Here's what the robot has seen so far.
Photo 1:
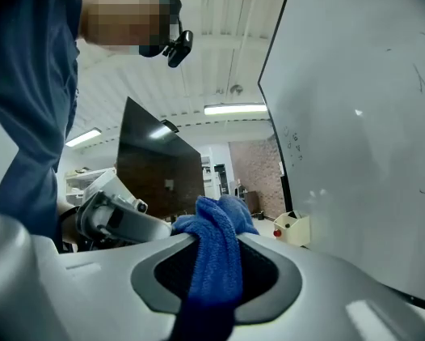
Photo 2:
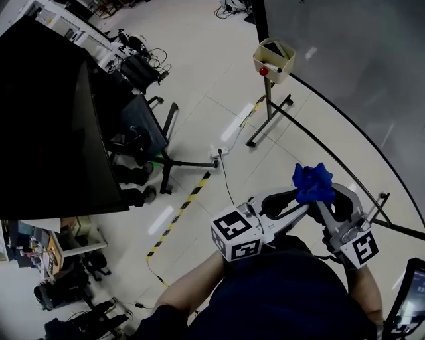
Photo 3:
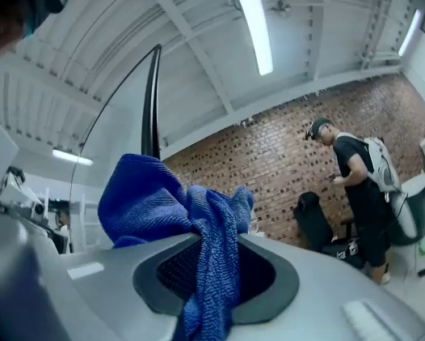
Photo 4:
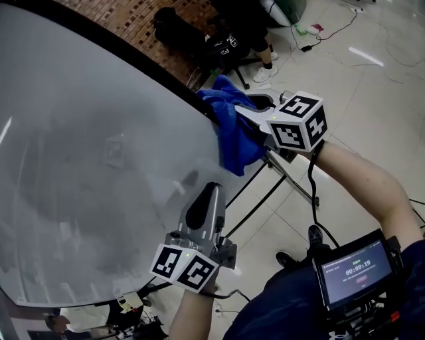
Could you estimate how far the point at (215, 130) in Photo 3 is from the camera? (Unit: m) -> 1.937 meters.
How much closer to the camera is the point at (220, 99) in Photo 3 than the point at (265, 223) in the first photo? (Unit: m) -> 1.486 meters.
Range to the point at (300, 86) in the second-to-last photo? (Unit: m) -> 1.512 meters.
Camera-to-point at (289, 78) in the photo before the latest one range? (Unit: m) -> 1.590 meters.
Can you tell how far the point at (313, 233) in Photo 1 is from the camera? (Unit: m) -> 0.336 meters.
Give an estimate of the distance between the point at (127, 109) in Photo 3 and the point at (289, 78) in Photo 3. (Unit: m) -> 2.599 meters.
